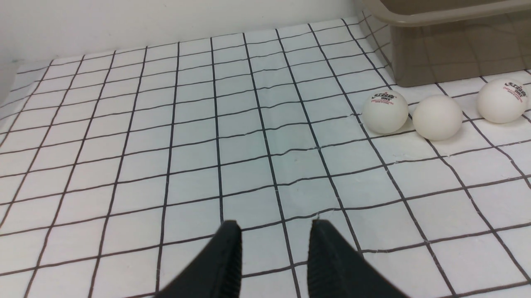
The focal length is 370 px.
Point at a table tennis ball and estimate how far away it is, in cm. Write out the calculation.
Position in the image: (502, 96)
Opposite edges: (502, 78), (502, 123)
Size in the image = 123 − 78 = 45 px
Real size ≈ 3.8 cm
Depth = focal length × real size / size in the image = 370 × 3.8 / 45 = 31.2 cm
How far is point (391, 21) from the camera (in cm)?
32.6
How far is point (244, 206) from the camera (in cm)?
30.3
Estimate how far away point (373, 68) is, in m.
0.436
